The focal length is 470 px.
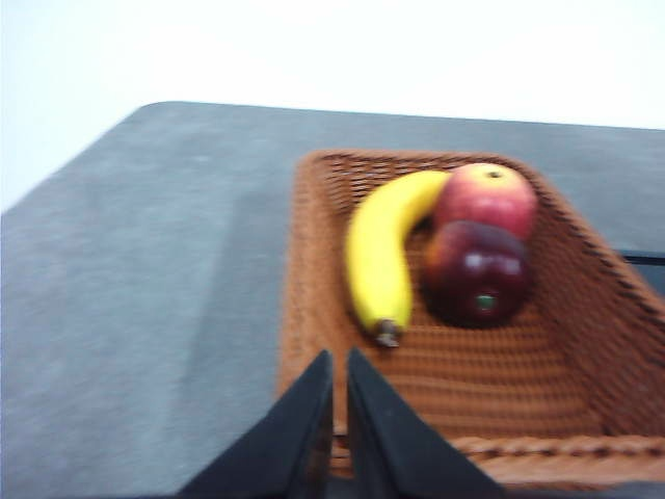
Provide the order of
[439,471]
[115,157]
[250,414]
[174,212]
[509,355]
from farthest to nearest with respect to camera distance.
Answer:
1. [115,157]
2. [174,212]
3. [509,355]
4. [250,414]
5. [439,471]

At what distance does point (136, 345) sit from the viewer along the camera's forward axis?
0.912 feet

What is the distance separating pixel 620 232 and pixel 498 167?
175 mm

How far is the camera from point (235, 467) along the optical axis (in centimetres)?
7.3

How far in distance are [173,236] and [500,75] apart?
524 mm

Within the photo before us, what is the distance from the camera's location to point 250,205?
1.412 ft

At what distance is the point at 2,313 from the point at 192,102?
47.3 cm

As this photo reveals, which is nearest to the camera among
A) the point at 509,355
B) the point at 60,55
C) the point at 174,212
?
the point at 509,355

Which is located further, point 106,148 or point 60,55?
point 60,55

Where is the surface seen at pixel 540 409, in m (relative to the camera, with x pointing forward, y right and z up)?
(0.246, 0.104, -0.083)

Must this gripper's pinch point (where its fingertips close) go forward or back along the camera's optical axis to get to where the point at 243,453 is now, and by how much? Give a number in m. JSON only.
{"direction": "back", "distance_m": 0.047}

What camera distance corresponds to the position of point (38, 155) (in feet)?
2.371

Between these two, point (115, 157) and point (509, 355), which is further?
point (115, 157)

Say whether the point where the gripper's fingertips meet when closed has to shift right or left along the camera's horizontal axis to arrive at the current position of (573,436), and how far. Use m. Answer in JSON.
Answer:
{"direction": "right", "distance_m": 0.113}

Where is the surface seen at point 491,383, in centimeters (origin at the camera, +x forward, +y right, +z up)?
(25.9, 8.3, -7.3)

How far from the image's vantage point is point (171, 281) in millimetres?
330

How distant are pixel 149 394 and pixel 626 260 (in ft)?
1.199

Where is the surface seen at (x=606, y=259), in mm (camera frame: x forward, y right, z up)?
(275, 154, -5)

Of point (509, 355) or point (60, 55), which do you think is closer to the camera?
point (509, 355)

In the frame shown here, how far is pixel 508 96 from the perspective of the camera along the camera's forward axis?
0.691 metres

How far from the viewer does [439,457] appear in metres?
0.074

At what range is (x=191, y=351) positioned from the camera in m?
0.276

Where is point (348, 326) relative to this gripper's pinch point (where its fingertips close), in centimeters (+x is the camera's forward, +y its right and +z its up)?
(15.8, 0.4, -1.6)

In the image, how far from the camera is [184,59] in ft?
2.147

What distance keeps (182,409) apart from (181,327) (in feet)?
0.203

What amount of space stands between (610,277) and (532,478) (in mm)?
151

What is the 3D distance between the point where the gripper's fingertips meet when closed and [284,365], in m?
0.079
